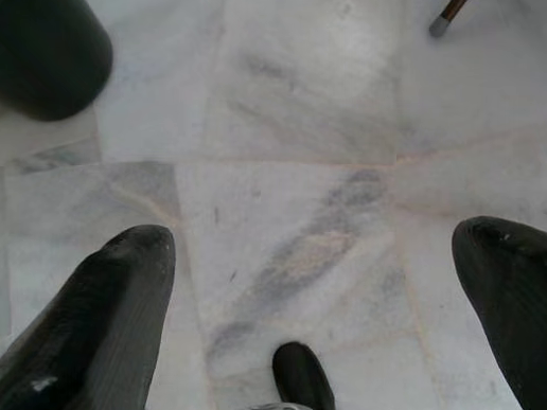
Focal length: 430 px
* **distance from point (290, 320) to point (431, 144) (mm):** 368
* **shallower of point (187, 297) and point (309, 2):** point (187, 297)
* **point (218, 122) z-depth (mm):** 761
* **depth to point (345, 194) (mm):** 706
* **3D dist point (218, 122) to point (345, 194) (mm):** 254
* **point (431, 144) z-depth (mm):** 720
